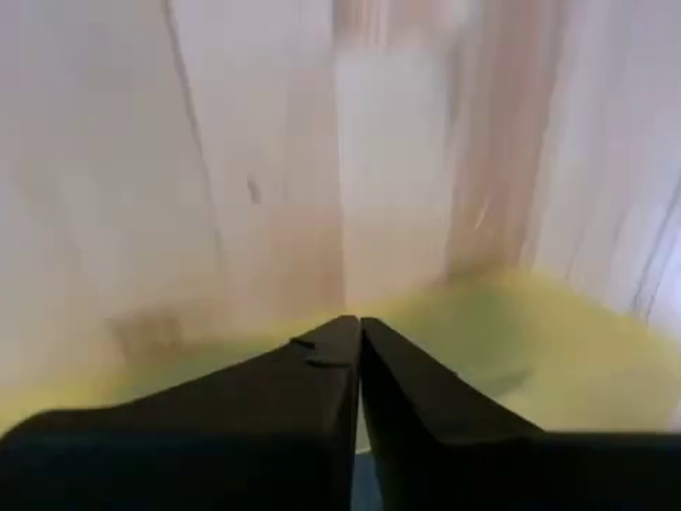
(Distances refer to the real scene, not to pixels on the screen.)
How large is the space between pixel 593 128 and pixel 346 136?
0.321ft

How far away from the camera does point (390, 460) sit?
3.11 inches

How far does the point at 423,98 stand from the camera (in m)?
0.149

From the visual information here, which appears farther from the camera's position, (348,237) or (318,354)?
(348,237)

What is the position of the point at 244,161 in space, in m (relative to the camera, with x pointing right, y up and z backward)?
(-0.029, 0.029, -0.140)

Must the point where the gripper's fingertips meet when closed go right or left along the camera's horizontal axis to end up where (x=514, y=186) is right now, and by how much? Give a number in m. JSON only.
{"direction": "right", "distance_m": 0.061}

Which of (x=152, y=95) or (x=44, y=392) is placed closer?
(x=152, y=95)

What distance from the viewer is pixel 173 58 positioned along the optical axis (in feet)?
0.394

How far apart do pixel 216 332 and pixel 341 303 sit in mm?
49

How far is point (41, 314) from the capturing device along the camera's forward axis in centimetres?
14.4

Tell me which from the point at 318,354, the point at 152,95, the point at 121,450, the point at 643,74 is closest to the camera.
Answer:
the point at 121,450

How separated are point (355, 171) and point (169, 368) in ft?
0.327

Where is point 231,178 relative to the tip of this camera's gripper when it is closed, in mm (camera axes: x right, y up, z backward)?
(-38, 43, -32)

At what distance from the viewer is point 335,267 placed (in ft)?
0.562

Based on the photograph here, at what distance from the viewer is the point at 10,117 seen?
114 millimetres

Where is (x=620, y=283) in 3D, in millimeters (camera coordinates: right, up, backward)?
(135, -13, -229)

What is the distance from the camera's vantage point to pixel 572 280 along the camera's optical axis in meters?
0.218

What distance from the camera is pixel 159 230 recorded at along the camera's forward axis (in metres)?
0.143

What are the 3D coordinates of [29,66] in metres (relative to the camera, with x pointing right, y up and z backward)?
(-0.078, 0.047, -0.110)

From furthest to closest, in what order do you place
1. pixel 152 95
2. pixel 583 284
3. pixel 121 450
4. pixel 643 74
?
1. pixel 583 284
2. pixel 643 74
3. pixel 152 95
4. pixel 121 450

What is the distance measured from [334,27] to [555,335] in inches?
6.92

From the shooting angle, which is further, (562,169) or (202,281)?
(562,169)

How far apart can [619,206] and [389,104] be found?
0.121m

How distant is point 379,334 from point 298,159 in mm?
72

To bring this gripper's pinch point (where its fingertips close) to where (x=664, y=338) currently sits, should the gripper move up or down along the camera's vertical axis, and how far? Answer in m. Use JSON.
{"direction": "down", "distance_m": 0.028}

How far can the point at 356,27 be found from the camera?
0.132 meters

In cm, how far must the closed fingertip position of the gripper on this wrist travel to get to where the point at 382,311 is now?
8.1
